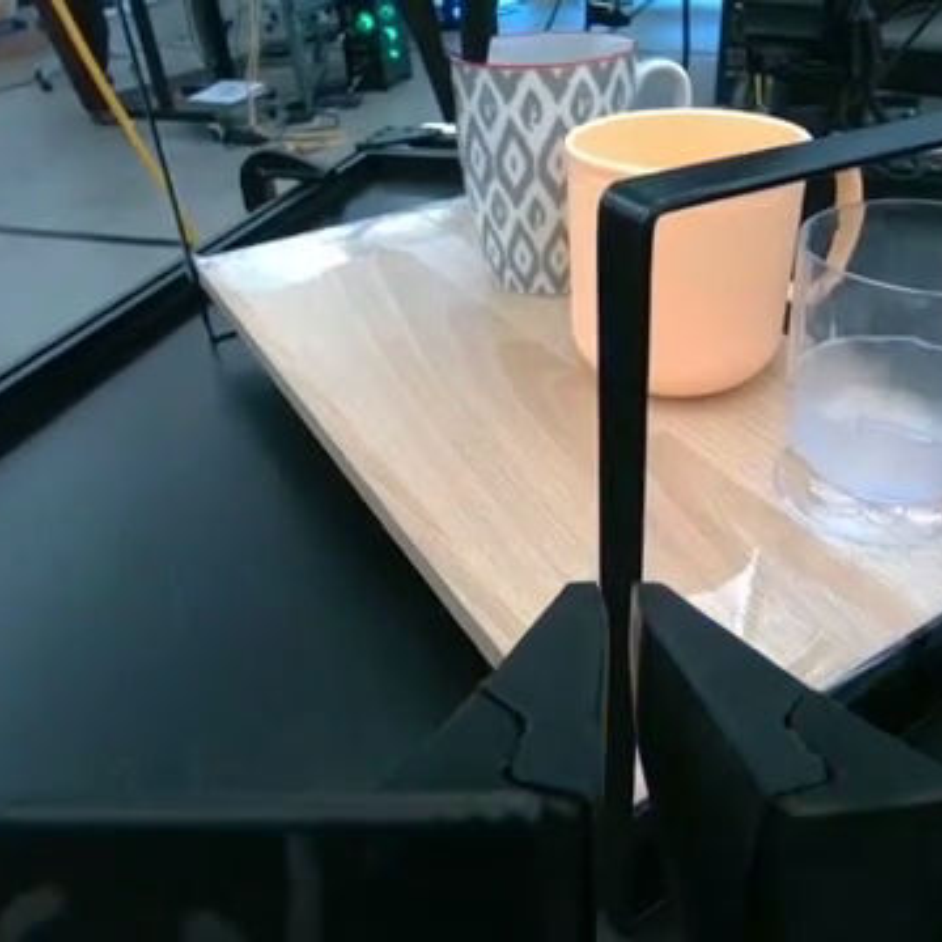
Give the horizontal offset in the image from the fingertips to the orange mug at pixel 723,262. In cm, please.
Right: 5.2 cm

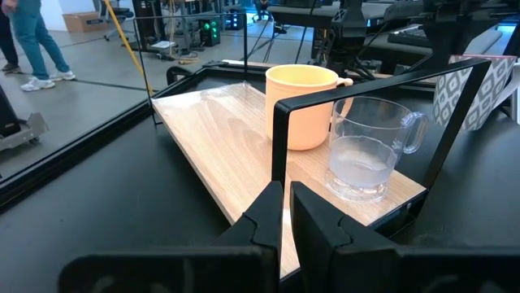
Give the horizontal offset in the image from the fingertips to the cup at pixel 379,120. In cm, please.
Right: 11.1 cm

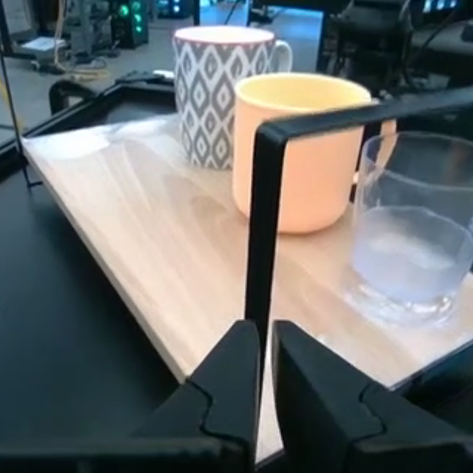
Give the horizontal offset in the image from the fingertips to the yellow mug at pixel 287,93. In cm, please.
Right: 3.6 cm

